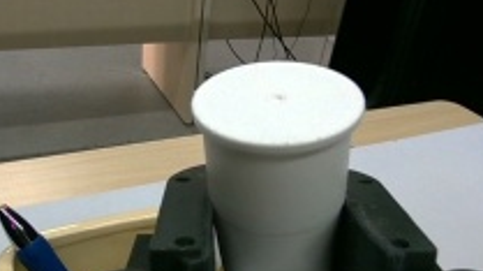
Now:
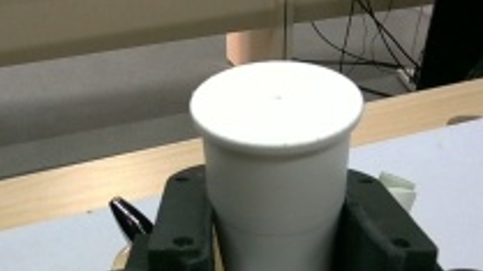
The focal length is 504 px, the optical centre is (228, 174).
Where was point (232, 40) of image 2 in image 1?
[148, 50]
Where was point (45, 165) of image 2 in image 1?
out of view
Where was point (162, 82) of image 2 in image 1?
[75, 85]
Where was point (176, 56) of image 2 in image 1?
[91, 60]
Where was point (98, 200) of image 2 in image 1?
out of view
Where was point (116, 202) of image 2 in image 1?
[3, 209]
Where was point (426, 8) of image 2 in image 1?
[330, 38]
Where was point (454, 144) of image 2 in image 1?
hidden
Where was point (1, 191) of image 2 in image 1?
out of view
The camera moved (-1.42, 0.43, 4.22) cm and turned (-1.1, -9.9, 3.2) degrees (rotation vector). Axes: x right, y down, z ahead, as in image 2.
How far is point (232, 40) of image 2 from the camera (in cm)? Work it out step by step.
Match in image 1: (148, 50)
Lens distortion: small
With the camera's turn undone = (148, 50) rotated by (1.1, 9.9, -3.2) degrees = (229, 44)
Parallax in y = 44 − 40 = 4 px, too small to triangulate
Depth by eye ≈ 221.3 cm
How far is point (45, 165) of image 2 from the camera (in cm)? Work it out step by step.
Match in image 1: out of view, so can't triangulate
Depth by eye ≈ 166.0 cm
